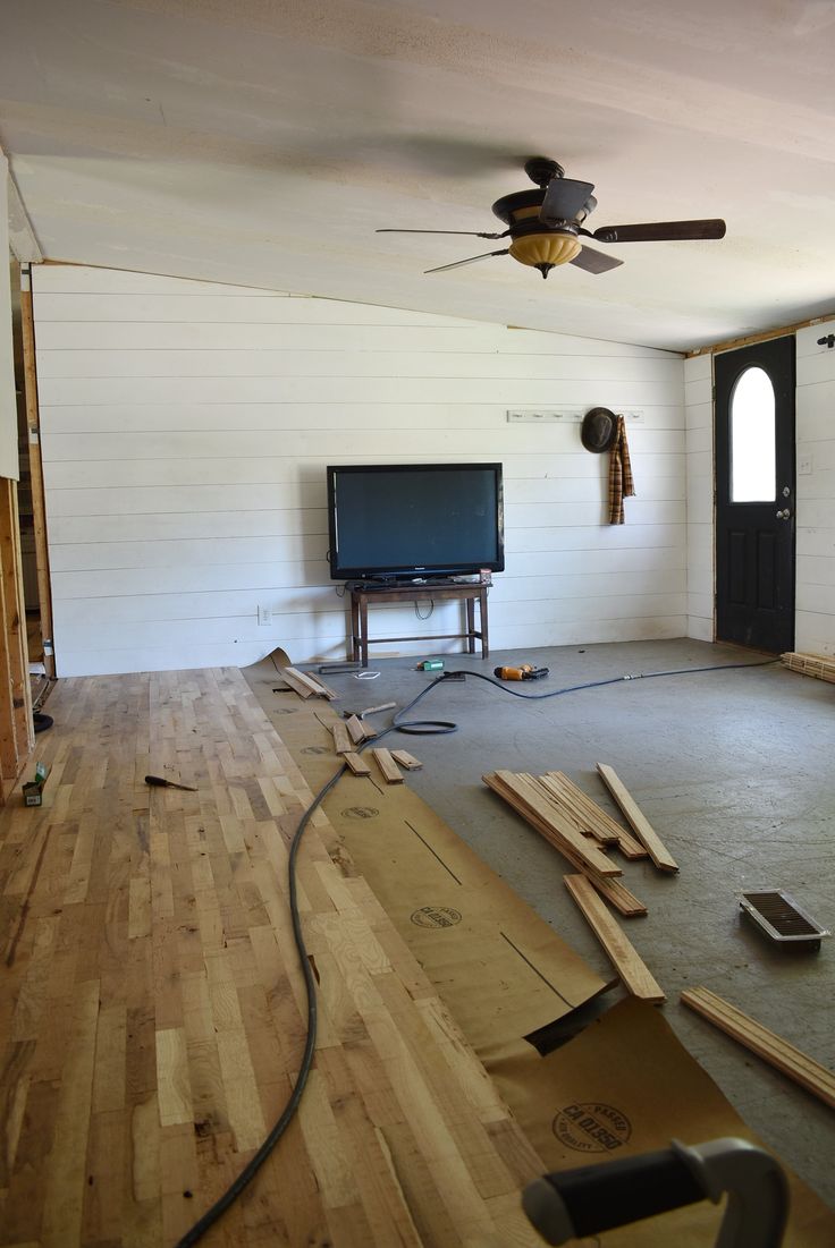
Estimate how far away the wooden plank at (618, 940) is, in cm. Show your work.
Endpoints: (569, 874), (653, 1004)
Physical size ≈ 43.8 cm
Size in pixels = √((653 - 569)² + (1004 - 874)²) = 155 px
Focal length ≈ 920 px
Distance = focal length · physical size / size in pixels = 920 · 43.8 / 155 = 260.0 cm
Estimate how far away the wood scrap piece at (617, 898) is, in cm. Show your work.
Endpoints: (588, 877), (632, 918)
Physical size ≈ 19.0 cm
Size in pixels = √((632 - 588)² + (918 - 877)²) = 60 px
Distance = focal length · physical size / size in pixels = 920 · 19.0 / 60 = 291.3 cm
